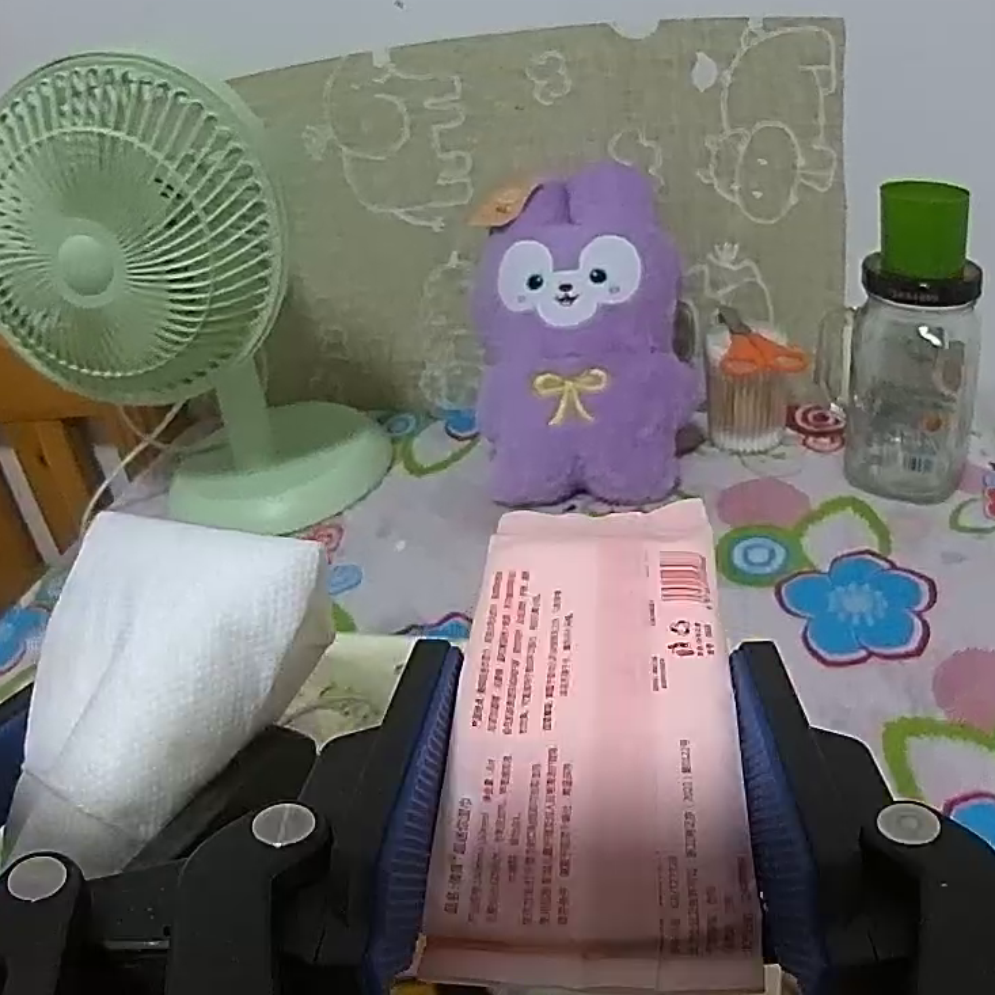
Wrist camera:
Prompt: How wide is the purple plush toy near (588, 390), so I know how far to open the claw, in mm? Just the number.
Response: 119

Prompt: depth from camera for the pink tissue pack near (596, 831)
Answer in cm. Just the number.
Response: 9.1

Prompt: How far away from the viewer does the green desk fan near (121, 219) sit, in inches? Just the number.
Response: 14.5

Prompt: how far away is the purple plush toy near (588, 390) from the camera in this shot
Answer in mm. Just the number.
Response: 488

